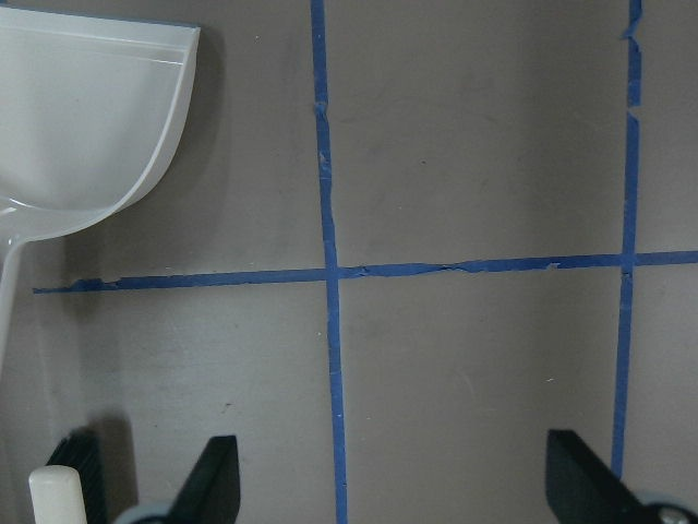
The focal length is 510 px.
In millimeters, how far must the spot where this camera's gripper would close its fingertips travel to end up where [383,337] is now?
260

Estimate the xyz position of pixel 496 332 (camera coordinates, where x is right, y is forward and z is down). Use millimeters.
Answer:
(119, 416, 58)

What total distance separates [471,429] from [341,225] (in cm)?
20.5

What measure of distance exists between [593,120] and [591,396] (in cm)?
22.4

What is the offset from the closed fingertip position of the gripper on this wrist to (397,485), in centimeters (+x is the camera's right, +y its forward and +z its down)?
(2.9, 28.2, 13.7)

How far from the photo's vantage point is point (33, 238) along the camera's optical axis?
1.167ft

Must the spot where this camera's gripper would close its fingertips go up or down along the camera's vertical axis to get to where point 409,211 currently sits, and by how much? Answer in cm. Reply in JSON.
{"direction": "up", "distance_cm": 9.8}

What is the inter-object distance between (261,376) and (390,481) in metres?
0.146

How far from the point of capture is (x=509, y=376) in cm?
42.2

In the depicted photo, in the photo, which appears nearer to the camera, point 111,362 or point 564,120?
point 564,120

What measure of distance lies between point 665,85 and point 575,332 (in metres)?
0.201

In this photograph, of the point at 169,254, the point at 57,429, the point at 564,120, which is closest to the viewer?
the point at 564,120

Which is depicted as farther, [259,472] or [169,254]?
[259,472]

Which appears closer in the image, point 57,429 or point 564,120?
point 564,120

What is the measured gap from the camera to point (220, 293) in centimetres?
41.8

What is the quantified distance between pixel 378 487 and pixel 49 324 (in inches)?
12.36

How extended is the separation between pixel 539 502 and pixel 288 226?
0.322 meters

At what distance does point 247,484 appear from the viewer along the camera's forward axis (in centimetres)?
44.6

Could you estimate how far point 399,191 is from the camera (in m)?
0.400

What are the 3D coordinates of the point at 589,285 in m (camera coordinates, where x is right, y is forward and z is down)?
(0.191, 0.408, 0.019)

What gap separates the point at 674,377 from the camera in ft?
1.373

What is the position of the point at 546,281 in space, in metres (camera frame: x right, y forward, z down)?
(0.157, 0.408, 0.015)

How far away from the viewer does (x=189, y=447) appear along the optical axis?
441 mm

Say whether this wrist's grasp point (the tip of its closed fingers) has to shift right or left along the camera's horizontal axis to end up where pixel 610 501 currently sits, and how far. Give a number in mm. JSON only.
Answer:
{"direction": "right", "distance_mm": 45}

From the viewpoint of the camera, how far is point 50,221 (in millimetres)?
403

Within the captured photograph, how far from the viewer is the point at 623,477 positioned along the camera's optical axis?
0.435m

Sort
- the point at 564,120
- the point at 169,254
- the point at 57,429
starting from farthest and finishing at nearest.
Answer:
the point at 57,429
the point at 169,254
the point at 564,120
